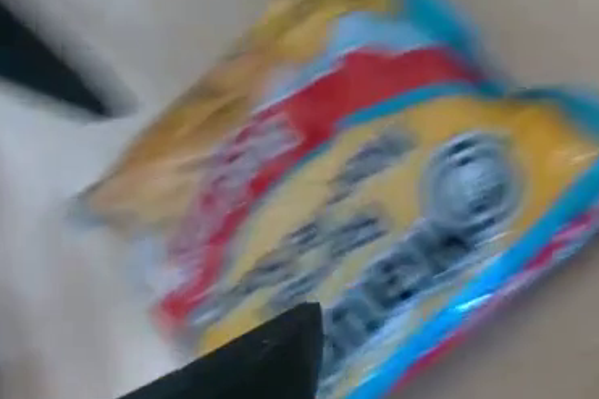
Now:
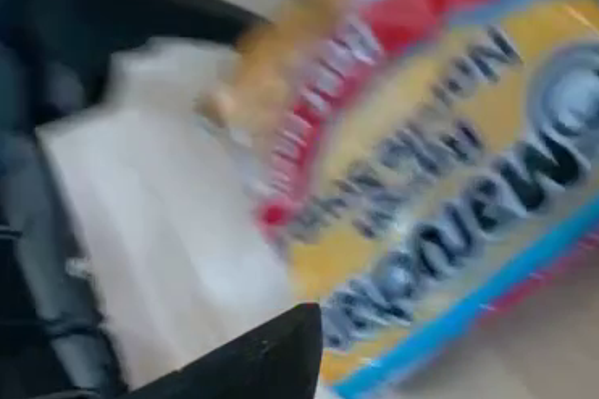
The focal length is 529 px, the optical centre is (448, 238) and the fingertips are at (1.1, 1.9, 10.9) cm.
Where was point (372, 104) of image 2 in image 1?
[282, 193]
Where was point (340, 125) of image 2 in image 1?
[252, 213]
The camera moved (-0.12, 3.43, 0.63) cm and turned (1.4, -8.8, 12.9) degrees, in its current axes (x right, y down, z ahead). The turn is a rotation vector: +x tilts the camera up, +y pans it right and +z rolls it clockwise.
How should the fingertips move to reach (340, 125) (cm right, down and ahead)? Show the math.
Same point in image 1: (252, 213)
Lens distortion: small
Corrected for the turn = (252, 213) rotated by (-1.4, 8.8, -12.9) degrees = (340, 260)
Shift in y = 260 - 125 = 135 px
Pixels from centre = 260 - 238 = 22 px
Depth = (focal length · move down - pixels from centre · move ahead) / shift = (529 · 3.43 - 22 · 0.63) / 135 = (1814.47 - 13.86) / 135 = 1800.61 / 135 = 13.3 cm
Right of the camera = (x - centre x) · depth / focal length = (340 - 448) · 13.3 / 529 = -2.7 cm
Down from the camera = (y - centre y) · depth / focal length = (125 - 238) · 13.3 / 529 = -2.8 cm
Offset = (right, down, depth) - fingertips = (-2.7, -2.8, 13.3) - (1.1, 1.9, 10.9) = (-3.8, -4.7, 2.4) cm
Would closing now pinch that exact spot? no
